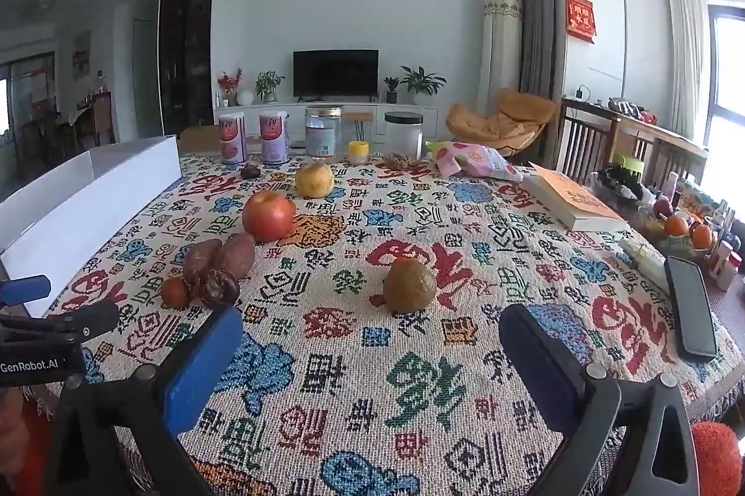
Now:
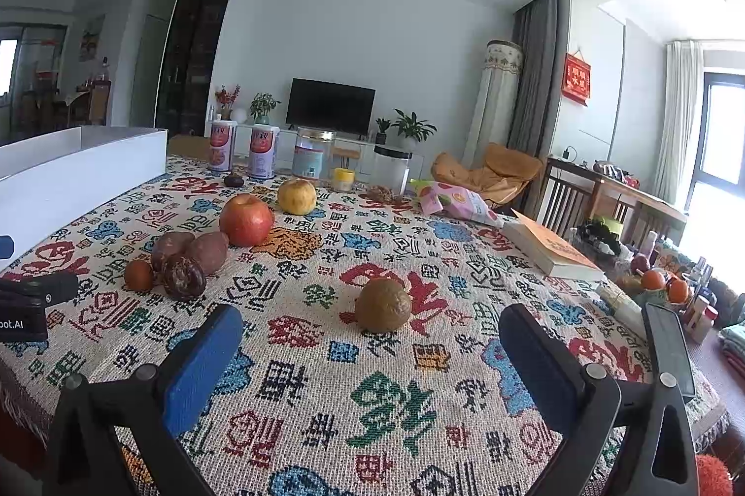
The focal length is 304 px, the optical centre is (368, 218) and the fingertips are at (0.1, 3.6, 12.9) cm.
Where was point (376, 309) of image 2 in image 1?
[402, 291]
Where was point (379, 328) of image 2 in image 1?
[407, 309]
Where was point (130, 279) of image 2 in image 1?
[168, 298]
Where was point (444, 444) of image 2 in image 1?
[474, 417]
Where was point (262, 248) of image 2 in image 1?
[288, 240]
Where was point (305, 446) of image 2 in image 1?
[349, 431]
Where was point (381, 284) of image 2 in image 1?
[405, 267]
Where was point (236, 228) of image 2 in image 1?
[259, 227]
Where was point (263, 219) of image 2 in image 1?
[284, 212]
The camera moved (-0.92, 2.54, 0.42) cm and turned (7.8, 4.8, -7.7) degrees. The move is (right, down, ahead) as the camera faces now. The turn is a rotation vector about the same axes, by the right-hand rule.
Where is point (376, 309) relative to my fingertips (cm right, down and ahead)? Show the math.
Same point in image 1: (402, 291)
Lens distortion: small
With the camera's turn undone = (402, 291) rotated by (-7.8, -4.8, 7.7) degrees = (364, 338)
Shift in y = 338 − 309 = 29 px
Pixels from centre = 338 − 218 = 120 px
Depth = (focal length × move down − pixels from centre × move ahead) ÷ shift = (304 × 2.54 − 120 × 0.42) ÷ 29 = (772.16 − 50.4) ÷ 29 = 721.76 ÷ 29 = 24.9 cm
Right of the camera ≈ 0.6 cm
Down from the camera ≈ 7.7 cm
Offset = (right, down, depth) − fingertips = (0.6, 7.7, 24.9) − (0.1, 3.6, 12.9) = (0.5, 4.1, 12.0) cm
Between the fingers? no
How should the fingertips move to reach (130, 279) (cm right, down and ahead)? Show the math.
Same point in image 1: (168, 298)
Lens distortion: too large to triangulate
Depth by eye ≈ 21.4 cm
Right of the camera ≈ -22.1 cm
Down from the camera ≈ 5.7 cm
Offset = (right, down, depth) − fingertips = (-22.1, 5.7, 21.4) − (0.1, 3.6, 12.9) = (-22.2, 2.1, 8.5) cm
Between the fingers? no
